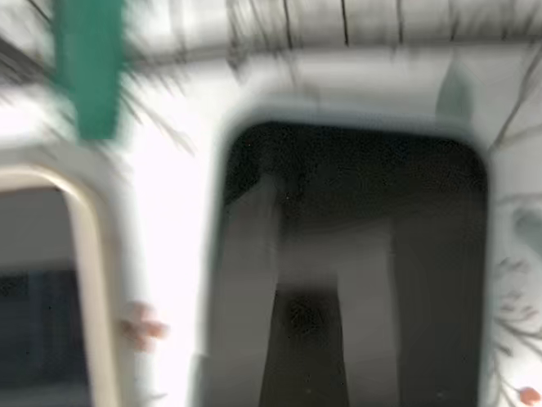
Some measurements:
The camera's distance to the point at [310, 160] comes out to 14.5 centimetres.
Taking depth into account, the point at [310, 160] and the point at [480, 347] are 6.4 centimetres apart.
The z-distance from the camera to the point at [446, 305] is 13.9 centimetres.
The camera is separated from the point at [480, 347] by 13.7 centimetres.
From the lens, the point at [149, 134] is about 15.0 centimetres away.
The direct distance between the point at [194, 5] and the point at [149, 134] works out to 3.4 centimetres.
Measured from the camera, the point at [473, 265] is 13.9 centimetres away.
